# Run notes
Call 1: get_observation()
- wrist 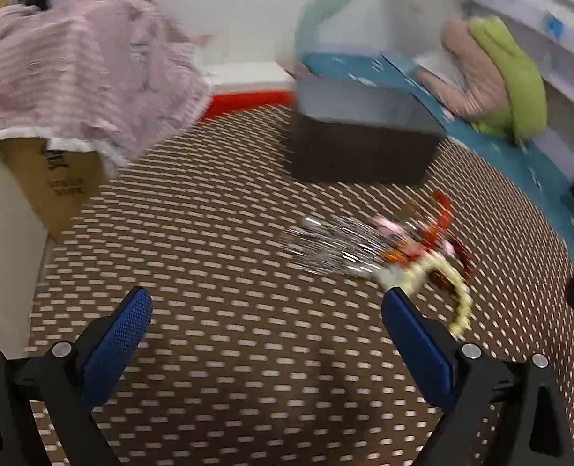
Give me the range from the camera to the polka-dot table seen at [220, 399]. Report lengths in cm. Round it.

The depth is 14 centimeters.

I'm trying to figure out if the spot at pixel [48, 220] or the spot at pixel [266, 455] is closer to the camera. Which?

That would be the spot at pixel [266, 455].

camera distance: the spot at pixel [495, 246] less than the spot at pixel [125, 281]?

Nope

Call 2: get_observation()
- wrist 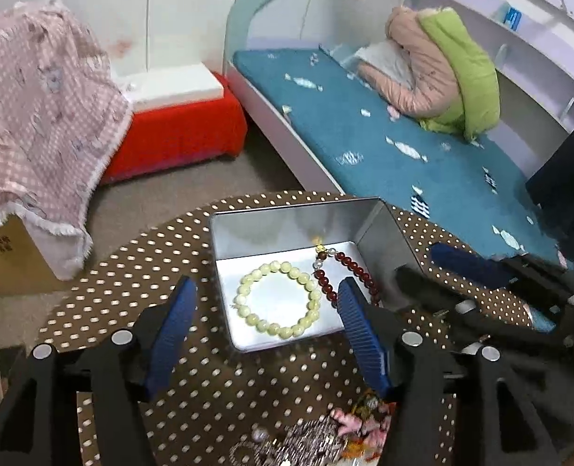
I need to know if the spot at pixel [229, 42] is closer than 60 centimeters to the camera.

Nope

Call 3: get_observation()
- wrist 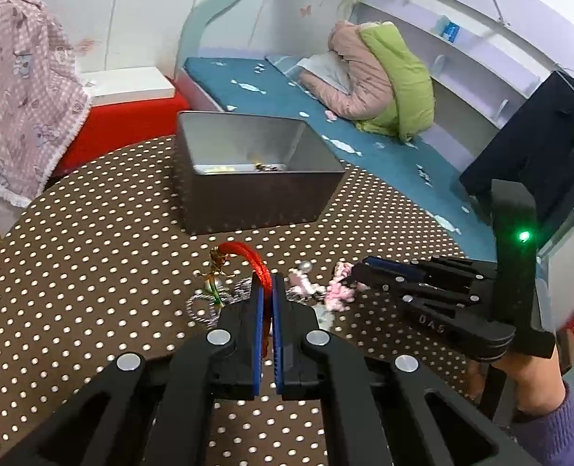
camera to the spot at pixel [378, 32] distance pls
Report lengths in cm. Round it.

Approximately 110 centimeters.

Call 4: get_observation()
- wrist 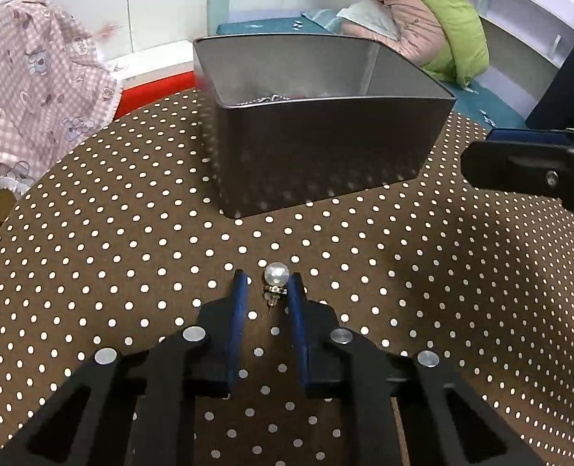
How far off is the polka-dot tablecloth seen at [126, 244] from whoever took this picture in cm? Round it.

That's 13 centimeters.

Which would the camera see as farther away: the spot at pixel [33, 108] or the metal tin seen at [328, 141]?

The farther one is the spot at pixel [33, 108].

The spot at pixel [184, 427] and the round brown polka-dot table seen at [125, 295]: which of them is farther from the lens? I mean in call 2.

The round brown polka-dot table seen at [125, 295] is further.

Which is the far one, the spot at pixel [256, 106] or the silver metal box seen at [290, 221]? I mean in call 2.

I think the spot at pixel [256, 106].

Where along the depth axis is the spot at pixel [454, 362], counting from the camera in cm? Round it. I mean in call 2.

Maybe 7 centimeters.

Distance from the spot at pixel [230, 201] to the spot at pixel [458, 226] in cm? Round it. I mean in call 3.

Somewhere around 109 centimeters.

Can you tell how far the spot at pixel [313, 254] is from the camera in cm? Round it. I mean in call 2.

Its depth is about 26 centimeters.

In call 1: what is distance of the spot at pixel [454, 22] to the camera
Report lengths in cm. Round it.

Approximately 97 centimeters.

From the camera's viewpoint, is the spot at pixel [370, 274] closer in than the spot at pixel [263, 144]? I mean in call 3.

Yep

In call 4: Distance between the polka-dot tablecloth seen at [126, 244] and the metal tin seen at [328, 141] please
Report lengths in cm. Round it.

Straight line: 11 centimeters.

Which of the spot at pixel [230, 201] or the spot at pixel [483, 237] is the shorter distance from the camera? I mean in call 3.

The spot at pixel [230, 201] is closest.

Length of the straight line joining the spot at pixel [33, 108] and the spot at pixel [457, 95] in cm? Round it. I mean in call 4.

Somewhere around 155 centimeters.

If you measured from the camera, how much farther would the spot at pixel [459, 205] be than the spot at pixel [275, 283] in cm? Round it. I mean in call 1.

Roughly 8 centimeters.

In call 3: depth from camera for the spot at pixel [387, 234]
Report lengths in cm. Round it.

About 33 centimeters from the camera.

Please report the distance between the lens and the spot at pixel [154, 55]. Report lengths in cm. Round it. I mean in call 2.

About 100 centimeters from the camera.

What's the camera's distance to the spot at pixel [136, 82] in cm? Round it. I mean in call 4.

Looks like 85 centimeters.

